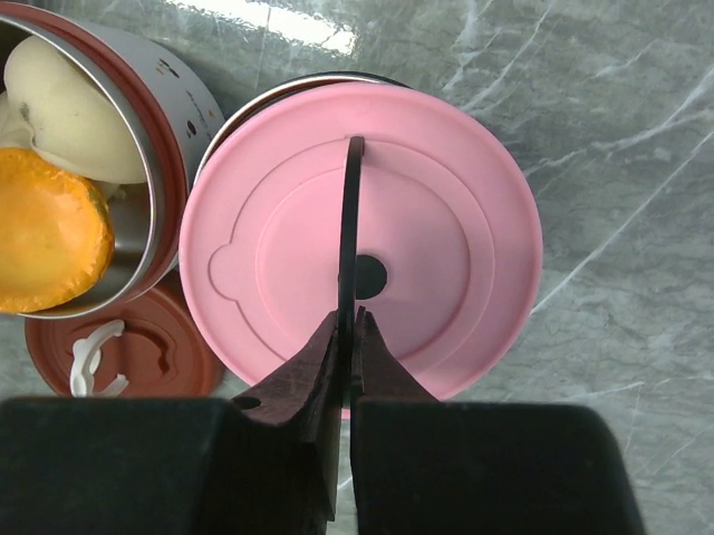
The 3D distance between the seated pink lid at 445,223 and the brown lid at 133,347 comes to 8 inches.
The distance between the lens and the seated pink lid at 445,223 is 6 inches.
The camera depth at the spot at 462,227 is 6 inches.
In camera coordinates, the spot at 287,229 has a depth of 6 inches.
Looking through the camera, the brown lid at 133,347 is about 10 inches away.
Of the spot at 206,39 and the spot at 331,264, nearest the camera position is the spot at 331,264.
In this image, the depth of the spot at 37,74 is roughly 5 inches.
